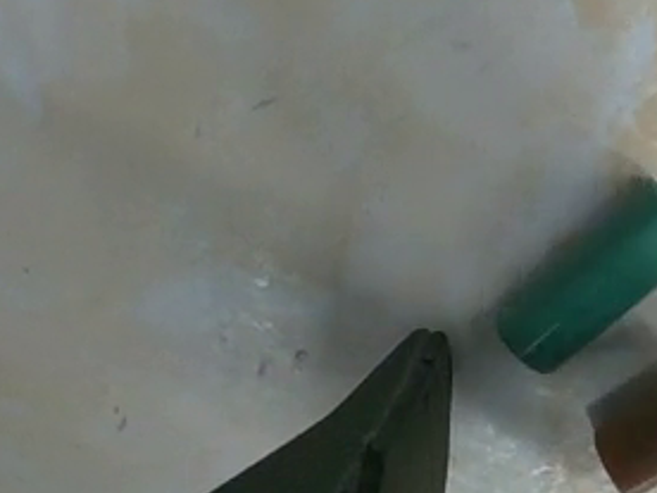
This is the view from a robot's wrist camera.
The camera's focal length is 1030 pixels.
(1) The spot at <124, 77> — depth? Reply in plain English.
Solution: From the lens, the spot at <124, 77> is about 14.7 cm away.
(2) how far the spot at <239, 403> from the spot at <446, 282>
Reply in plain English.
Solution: The distance separating the spot at <239, 403> and the spot at <446, 282> is roughly 3.6 cm.
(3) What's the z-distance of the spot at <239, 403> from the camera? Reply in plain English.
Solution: The range from the camera to the spot at <239, 403> is 16.1 cm.
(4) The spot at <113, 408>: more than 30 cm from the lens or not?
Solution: no
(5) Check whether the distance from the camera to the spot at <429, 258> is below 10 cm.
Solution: no
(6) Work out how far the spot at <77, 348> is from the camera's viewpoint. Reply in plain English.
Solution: The spot at <77, 348> is at a depth of 16.1 cm.
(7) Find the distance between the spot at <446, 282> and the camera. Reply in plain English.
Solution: From the lens, the spot at <446, 282> is about 15.1 cm away.
